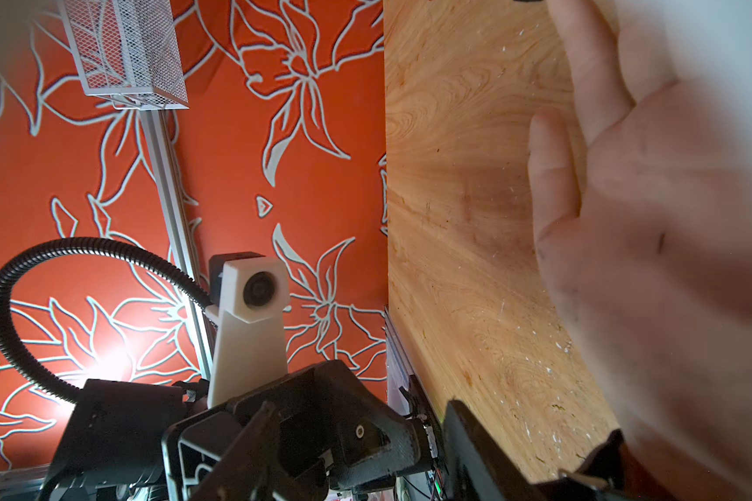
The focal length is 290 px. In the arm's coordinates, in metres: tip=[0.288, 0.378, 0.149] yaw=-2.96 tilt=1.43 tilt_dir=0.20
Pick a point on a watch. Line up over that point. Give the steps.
Watch: at (610, 490)
Going straight down, the gripper lands at: (712, 371)
Gap right in the picture ≈ 0.027 m (as if seen from straight overhead; perspective puts the point's pixel left of the landing spot)
Gap up in the picture ≈ -0.001 m
Picture right, in the arm's axes = (cos(yaw), sin(yaw)) = (cos(-2.96), sin(-2.96)) = (-0.984, -0.181)
Picture up, in the arm's axes = (-sin(yaw), cos(yaw)) = (0.181, -0.984)
Move = gap right × picture right + gap up × picture up = 0.027 × (-0.984, -0.181) + (-0.001) × (0.181, -0.984) = (-0.027, -0.004) m
Goal = tip + move = (0.288, 0.378) + (-0.027, -0.004) = (0.261, 0.374) m
Distance to move = √((-0.027)² + (-0.004)²) = 0.027 m
Lined up before moving (within 0.02 m)? 0.027 ≥ 0.02, so no
